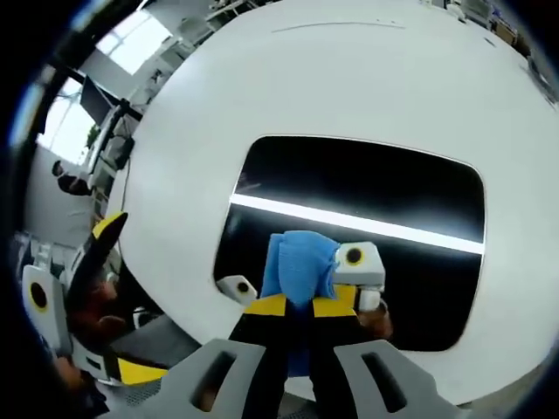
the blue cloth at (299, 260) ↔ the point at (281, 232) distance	45 mm
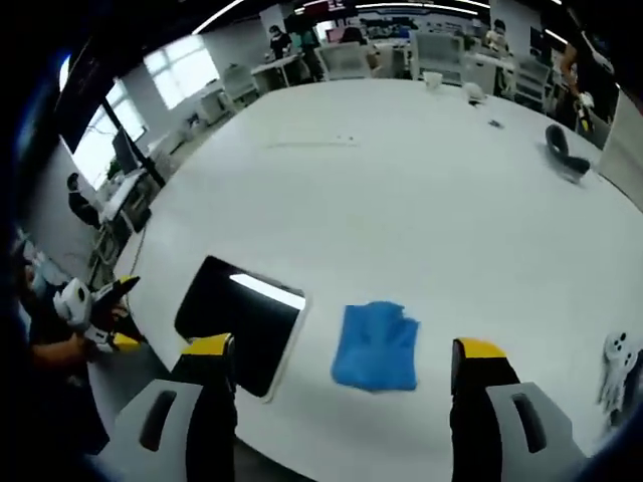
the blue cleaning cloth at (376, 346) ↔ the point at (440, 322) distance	85 mm
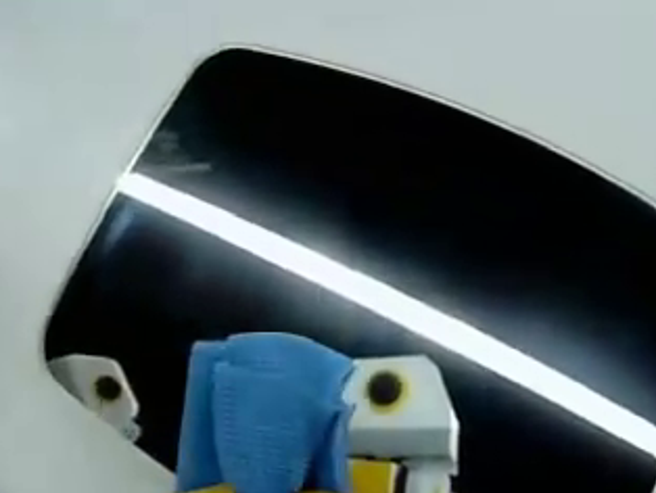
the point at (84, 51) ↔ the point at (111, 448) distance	212 mm
